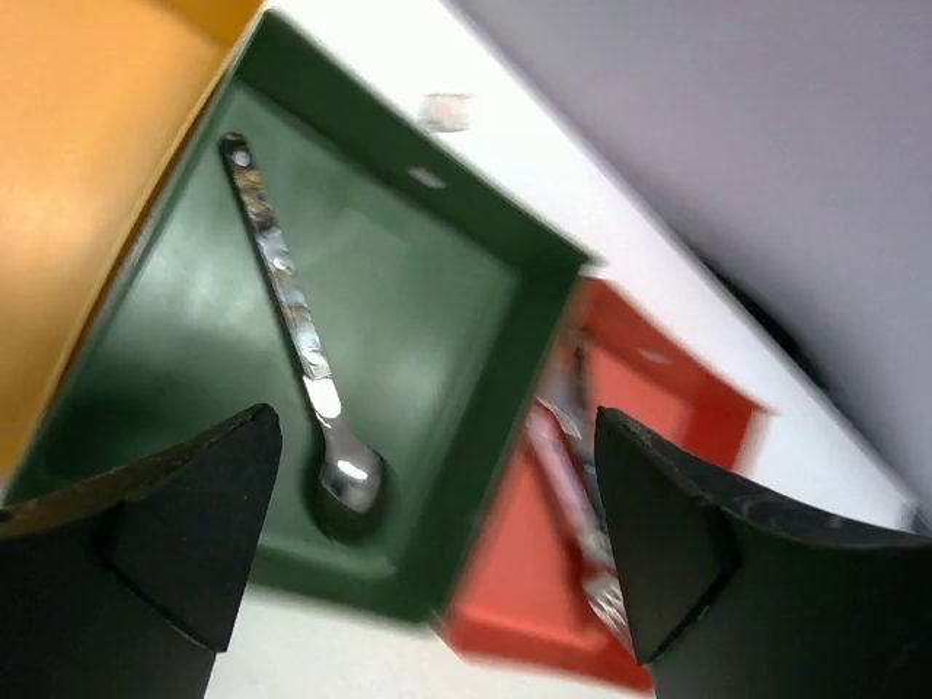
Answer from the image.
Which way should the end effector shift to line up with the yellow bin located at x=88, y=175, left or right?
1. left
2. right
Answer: 1
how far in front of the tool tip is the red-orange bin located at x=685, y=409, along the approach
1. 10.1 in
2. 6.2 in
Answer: 2
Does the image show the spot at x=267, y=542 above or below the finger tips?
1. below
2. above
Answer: 1
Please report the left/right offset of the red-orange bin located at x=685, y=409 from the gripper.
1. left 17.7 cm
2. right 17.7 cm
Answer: 2
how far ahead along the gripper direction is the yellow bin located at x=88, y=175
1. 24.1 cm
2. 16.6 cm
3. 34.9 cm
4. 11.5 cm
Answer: 4
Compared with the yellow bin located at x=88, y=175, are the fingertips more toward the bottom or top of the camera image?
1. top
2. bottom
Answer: 2
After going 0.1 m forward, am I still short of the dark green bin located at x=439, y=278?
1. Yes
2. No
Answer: 1
